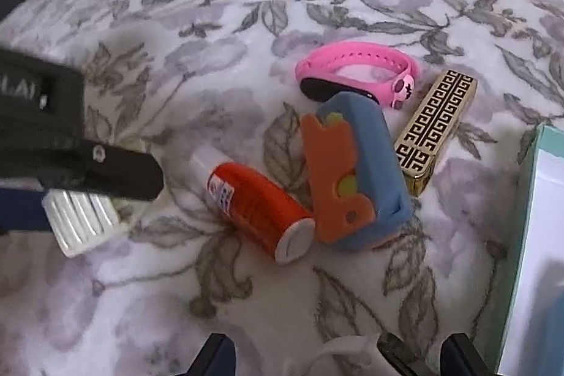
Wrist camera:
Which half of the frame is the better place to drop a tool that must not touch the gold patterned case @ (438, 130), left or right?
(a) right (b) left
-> b
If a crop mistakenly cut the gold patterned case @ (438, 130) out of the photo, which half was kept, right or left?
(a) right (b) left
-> b
